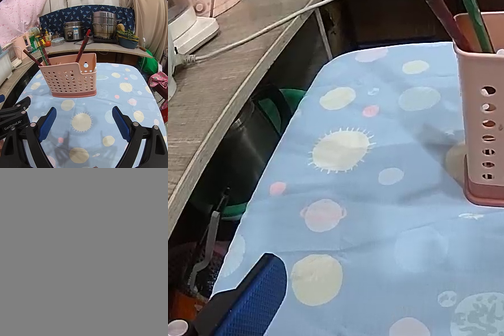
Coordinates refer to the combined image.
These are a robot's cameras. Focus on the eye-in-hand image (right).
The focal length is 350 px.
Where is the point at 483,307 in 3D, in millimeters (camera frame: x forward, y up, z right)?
(218, -102, 100)

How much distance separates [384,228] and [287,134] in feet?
0.609

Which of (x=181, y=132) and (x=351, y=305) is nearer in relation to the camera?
(x=351, y=305)

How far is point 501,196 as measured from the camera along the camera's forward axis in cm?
26.2

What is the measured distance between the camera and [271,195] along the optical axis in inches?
14.04

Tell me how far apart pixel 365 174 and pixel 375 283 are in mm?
114

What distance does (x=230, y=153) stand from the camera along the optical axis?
1.938 ft

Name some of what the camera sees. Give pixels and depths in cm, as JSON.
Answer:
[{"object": "blue planet-print tablecloth", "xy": [399, 236], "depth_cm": 28.0}]

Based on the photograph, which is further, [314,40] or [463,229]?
[314,40]

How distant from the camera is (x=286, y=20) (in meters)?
0.484

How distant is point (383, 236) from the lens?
285 mm

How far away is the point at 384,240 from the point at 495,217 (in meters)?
0.094

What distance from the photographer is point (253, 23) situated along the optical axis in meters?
0.525

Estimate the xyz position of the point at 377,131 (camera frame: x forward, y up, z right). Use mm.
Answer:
(372, 40, 44)

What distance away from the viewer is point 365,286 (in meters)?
0.261

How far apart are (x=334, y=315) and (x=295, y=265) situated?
0.197ft

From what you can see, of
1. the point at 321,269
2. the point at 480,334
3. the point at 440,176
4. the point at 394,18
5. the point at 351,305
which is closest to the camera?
the point at 480,334

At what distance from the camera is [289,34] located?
475mm
